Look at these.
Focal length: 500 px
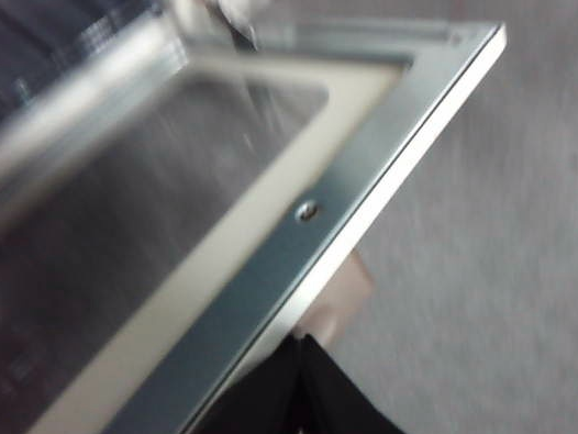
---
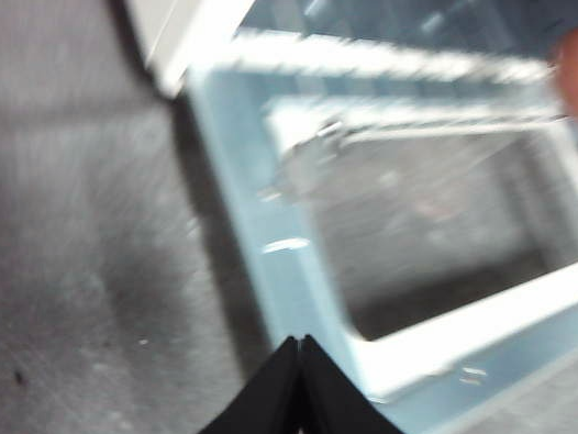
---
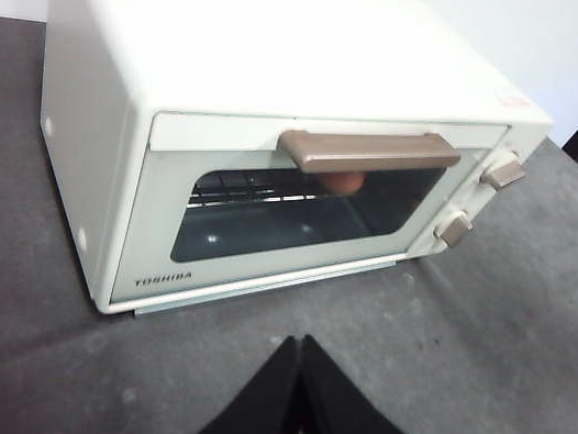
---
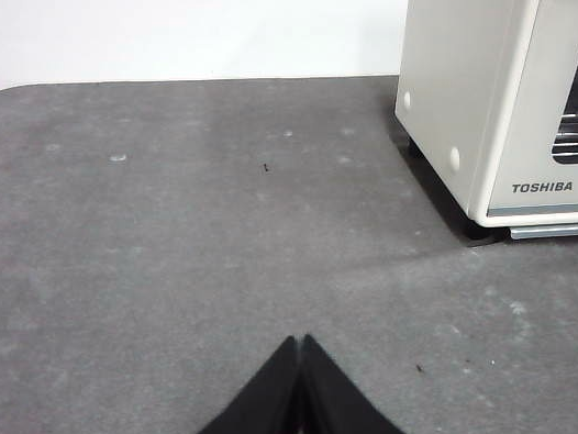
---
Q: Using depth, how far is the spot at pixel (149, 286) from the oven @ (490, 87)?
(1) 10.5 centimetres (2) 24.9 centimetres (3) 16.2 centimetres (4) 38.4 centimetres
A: 2
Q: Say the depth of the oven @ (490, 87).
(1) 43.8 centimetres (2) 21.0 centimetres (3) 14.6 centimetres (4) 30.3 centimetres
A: 4
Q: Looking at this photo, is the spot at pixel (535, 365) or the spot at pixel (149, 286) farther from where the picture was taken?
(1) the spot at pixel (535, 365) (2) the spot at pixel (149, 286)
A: 2
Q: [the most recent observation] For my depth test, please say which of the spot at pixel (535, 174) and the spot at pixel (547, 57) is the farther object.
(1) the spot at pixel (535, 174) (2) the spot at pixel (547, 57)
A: 1
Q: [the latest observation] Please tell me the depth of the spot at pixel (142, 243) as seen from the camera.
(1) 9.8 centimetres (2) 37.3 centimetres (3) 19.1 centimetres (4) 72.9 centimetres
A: 2
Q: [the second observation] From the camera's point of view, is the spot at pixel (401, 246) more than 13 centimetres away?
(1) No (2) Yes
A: 2
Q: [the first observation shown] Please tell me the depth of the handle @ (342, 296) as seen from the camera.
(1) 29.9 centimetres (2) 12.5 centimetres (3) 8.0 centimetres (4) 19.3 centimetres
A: 2
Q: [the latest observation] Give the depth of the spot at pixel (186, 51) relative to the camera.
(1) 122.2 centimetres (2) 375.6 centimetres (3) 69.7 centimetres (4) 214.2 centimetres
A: 3
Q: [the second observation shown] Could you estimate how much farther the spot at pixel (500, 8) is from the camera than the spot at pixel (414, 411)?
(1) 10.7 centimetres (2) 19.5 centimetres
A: 2
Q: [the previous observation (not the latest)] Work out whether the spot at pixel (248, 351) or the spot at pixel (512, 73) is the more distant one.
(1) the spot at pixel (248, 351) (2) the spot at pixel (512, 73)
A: 2
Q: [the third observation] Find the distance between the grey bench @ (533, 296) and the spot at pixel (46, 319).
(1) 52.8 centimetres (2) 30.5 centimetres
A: 1
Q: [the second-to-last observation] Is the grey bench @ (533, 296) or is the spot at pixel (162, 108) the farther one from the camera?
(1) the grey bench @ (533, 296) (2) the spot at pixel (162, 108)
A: 1
